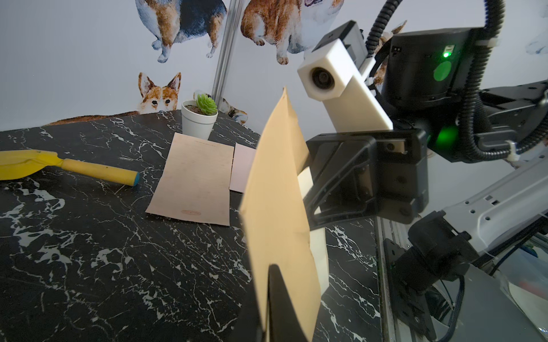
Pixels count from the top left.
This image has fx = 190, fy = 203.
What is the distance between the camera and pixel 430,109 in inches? It's about 6.7 inches away.
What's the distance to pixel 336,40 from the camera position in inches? It's roughly 4.8 inches from the lens.
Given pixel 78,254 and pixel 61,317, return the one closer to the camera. Pixel 61,317 is nearer.
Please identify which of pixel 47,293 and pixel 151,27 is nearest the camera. Pixel 47,293.
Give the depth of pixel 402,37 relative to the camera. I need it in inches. Close to 6.4 inches.
